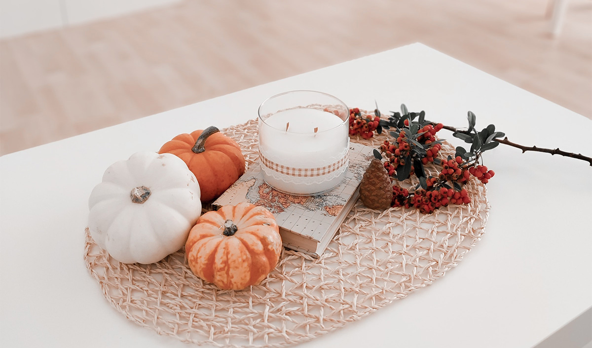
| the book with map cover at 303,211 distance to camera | 0.795 metres |
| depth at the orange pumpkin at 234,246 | 0.716 metres |
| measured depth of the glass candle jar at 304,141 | 0.793 metres |
